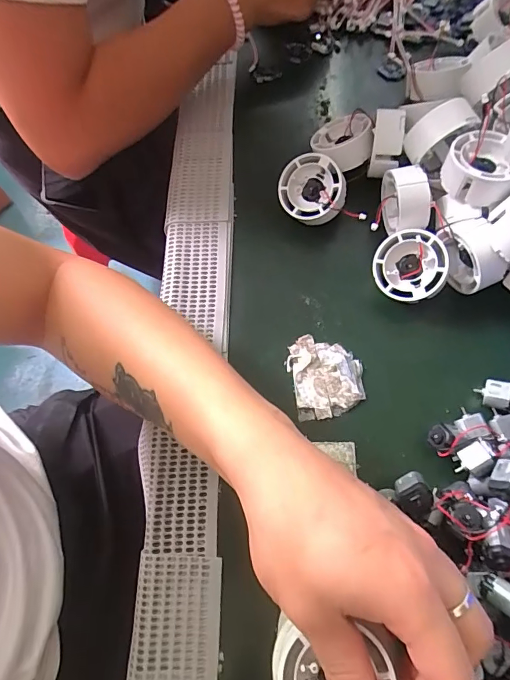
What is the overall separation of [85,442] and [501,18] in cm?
57.8

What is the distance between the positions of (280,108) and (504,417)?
36.3 centimetres

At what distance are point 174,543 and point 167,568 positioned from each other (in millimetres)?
16

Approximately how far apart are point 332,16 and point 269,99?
120 millimetres

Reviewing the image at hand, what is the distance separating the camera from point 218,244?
389mm

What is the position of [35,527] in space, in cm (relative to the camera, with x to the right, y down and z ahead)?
(-17.4, 14.8, 34.0)

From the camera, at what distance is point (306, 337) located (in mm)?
349

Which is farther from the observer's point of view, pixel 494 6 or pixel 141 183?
pixel 141 183

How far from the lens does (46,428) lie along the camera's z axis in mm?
435

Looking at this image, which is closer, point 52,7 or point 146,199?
point 52,7

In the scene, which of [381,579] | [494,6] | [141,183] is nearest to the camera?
[381,579]

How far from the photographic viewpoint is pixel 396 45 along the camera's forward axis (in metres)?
0.442

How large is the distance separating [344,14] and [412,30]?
0.242 ft

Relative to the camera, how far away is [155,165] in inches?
20.69

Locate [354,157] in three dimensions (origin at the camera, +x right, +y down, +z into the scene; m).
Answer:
(0.086, -0.158, 0.372)

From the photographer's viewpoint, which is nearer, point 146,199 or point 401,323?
point 401,323

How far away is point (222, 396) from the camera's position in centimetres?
23.9

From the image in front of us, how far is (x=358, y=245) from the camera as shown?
1.222 ft

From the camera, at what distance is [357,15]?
0.454 metres

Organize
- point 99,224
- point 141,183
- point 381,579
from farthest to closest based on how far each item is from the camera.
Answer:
point 99,224 → point 141,183 → point 381,579

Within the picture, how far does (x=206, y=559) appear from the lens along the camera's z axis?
29.8cm

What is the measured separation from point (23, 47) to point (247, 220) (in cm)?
20.8

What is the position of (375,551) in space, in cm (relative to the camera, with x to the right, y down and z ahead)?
(5.0, 8.9, 18.0)
